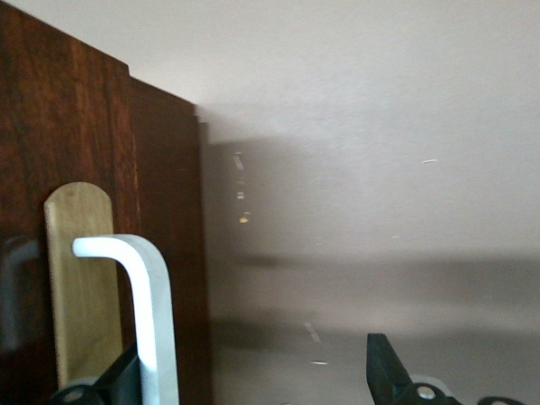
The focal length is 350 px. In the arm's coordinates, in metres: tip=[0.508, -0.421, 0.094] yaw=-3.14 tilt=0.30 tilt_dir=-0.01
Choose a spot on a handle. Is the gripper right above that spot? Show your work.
Handle: pixel (133, 251)
Where the gripper would land: (312, 282)
Offset right in the image ≈ -0.031 m
Offset up in the image ≈ 0.051 m
Image right, in the arm's axes = (cos(yaw), sin(yaw)) = (cos(-3.14), sin(-3.14)) = (-1.000, -0.002)
Image up, in the arm's axes = (-sin(yaw), cos(yaw)) = (0.002, -1.000)
Move = offset right · image right + offset up · image up = -0.031 · (-1.000, -0.002) + 0.051 · (0.002, -1.000) = (0.031, -0.051) m
New position = tip + move = (0.508, -0.421) + (0.031, -0.051) = (0.539, -0.472) m
Distance to move = √(0.031² + (-0.051)²) = 0.060 m
Lined up (within 0.02 m)? 0.060 ≥ 0.02, so no
